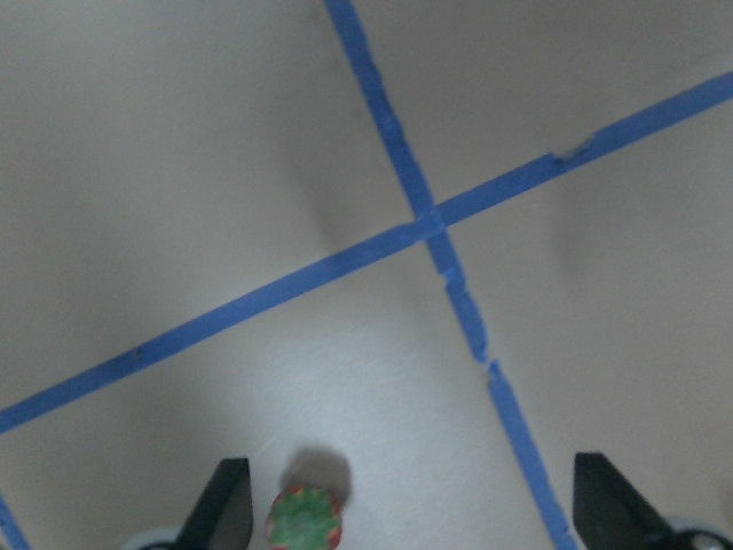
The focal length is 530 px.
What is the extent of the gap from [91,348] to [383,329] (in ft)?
0.424

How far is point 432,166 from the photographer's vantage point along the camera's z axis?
21.3 centimetres

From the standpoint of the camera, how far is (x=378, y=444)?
233mm

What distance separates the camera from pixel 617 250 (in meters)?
0.214

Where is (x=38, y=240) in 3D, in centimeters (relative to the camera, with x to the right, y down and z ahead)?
(-14.2, -1.6, 22.8)

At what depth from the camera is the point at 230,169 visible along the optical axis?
0.218m

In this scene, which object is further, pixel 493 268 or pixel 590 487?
pixel 493 268

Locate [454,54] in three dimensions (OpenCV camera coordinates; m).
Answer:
(0.033, -0.086, 0.205)

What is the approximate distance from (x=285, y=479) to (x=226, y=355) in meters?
0.062

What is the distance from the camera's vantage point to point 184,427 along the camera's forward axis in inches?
9.35

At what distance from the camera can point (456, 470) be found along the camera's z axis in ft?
0.763

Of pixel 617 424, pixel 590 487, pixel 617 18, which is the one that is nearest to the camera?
pixel 590 487

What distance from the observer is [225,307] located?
22.7 centimetres

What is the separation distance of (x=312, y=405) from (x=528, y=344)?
0.315ft

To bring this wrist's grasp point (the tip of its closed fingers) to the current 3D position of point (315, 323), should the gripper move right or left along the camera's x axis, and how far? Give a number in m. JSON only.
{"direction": "left", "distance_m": 0.035}

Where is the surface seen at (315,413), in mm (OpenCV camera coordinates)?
(-23, 59, 232)

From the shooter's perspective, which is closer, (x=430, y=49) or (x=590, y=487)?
(x=590, y=487)

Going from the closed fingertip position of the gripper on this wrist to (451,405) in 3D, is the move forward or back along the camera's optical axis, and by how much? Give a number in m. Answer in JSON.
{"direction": "forward", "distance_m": 0.068}

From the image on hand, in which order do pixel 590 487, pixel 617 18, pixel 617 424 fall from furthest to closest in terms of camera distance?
pixel 617 424 > pixel 617 18 > pixel 590 487

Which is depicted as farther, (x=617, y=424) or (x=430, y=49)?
(x=617, y=424)

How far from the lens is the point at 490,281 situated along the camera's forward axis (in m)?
0.219

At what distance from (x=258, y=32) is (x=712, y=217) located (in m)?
0.193

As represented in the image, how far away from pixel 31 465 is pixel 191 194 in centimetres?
15.0

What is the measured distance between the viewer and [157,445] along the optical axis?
0.787ft

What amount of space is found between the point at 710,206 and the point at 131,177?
23.4cm

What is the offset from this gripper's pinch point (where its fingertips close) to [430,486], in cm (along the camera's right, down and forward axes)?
(1.5, 3.5, 7.4)

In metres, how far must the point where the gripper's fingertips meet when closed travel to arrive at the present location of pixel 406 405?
0.069
